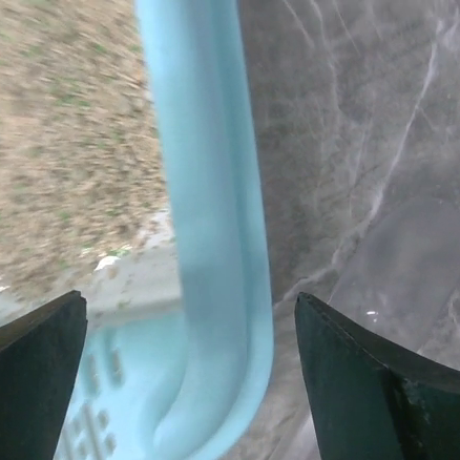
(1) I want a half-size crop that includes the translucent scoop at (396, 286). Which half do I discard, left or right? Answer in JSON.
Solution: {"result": "left"}
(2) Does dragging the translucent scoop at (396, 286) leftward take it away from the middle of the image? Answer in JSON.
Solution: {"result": "no"}
